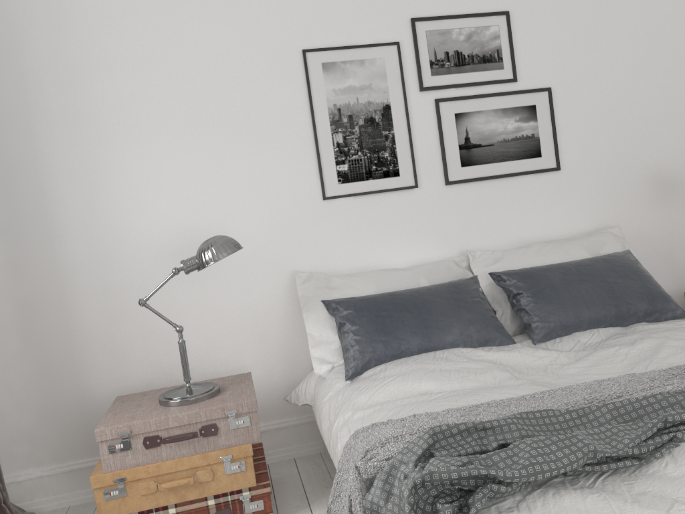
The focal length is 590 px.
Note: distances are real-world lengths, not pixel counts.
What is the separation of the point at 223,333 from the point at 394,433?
157 centimetres

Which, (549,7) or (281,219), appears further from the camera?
(549,7)

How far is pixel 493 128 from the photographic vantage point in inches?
134

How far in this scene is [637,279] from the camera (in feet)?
9.65

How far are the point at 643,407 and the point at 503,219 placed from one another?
186cm

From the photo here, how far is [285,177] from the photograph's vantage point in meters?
3.19

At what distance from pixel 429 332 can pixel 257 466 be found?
0.99m

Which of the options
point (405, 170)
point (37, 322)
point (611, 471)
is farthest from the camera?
point (405, 170)

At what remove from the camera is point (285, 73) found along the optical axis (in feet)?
10.4

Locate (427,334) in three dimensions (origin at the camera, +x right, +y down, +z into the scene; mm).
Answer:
(380, 350, 2665)

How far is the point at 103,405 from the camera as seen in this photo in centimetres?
305

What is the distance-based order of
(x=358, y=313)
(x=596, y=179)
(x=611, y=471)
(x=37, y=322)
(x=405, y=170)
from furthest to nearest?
(x=596, y=179), (x=405, y=170), (x=37, y=322), (x=358, y=313), (x=611, y=471)

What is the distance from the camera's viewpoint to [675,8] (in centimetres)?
363

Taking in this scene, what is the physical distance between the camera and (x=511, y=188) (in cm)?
345

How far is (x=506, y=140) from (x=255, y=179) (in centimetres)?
145

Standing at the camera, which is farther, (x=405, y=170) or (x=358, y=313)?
(x=405, y=170)

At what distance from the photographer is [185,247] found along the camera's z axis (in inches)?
122

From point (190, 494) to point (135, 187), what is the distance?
153 centimetres

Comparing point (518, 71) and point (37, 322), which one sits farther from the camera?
point (518, 71)

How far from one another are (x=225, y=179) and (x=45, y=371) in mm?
1323

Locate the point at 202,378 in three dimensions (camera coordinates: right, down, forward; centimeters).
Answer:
(-74, 64, 314)

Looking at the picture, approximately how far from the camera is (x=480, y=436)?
5.42 feet

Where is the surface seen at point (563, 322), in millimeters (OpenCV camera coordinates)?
(1033, 308, 2773)
